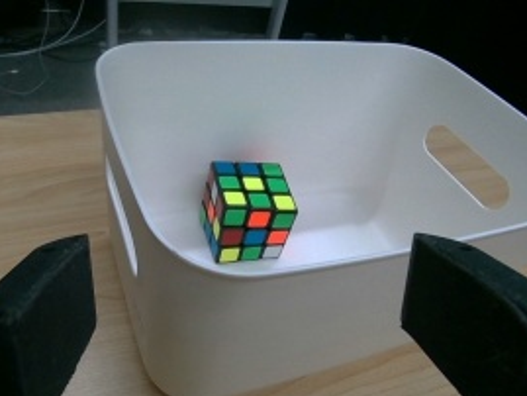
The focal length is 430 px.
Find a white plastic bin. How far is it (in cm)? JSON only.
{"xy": [253, 332], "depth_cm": 19.1}
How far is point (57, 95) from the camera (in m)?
1.640
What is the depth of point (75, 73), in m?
1.767
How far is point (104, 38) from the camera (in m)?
1.982
